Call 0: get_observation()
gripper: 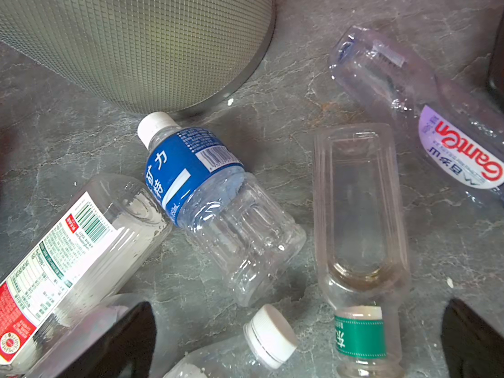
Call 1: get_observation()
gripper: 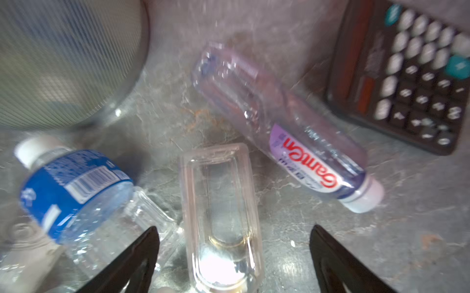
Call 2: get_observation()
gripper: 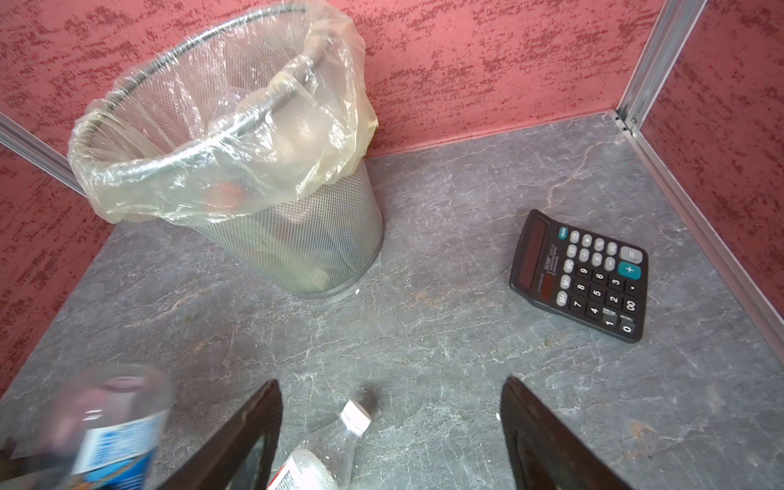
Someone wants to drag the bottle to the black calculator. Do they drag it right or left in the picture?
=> right
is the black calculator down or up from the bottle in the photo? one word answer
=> up
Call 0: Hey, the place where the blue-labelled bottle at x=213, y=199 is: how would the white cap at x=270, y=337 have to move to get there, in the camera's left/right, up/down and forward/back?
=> 1.6 inches to the left, 3.0 inches up, 0.7 inches forward
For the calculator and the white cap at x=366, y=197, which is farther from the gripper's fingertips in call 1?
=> the calculator
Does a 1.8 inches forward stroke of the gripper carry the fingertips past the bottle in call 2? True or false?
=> false
